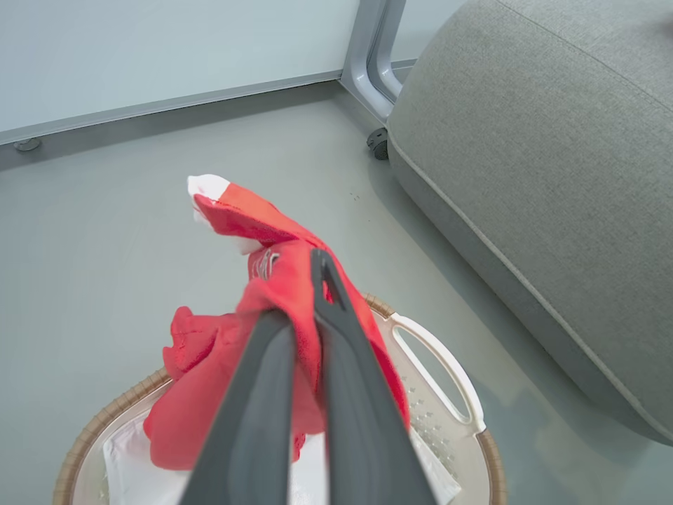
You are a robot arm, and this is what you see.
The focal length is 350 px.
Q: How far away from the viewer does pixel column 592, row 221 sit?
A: 35.7 cm.
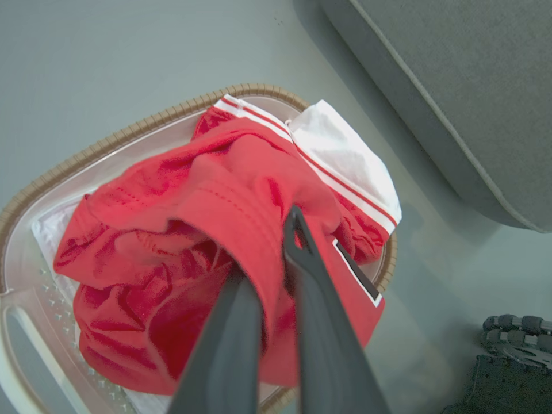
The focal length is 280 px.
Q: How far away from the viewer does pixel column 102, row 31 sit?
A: 39.3 cm.
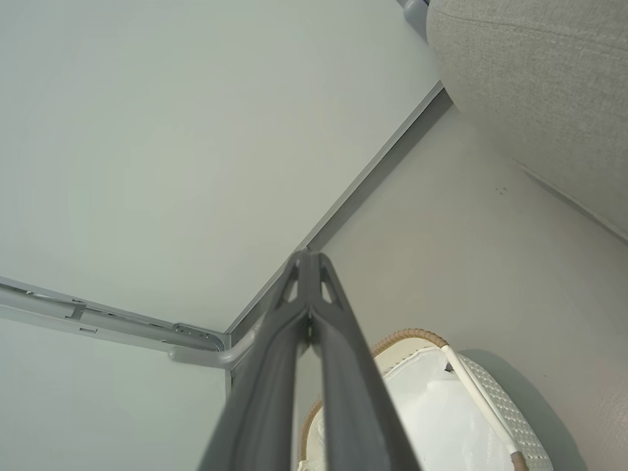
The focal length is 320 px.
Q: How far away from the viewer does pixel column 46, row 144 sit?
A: 56.2 cm.
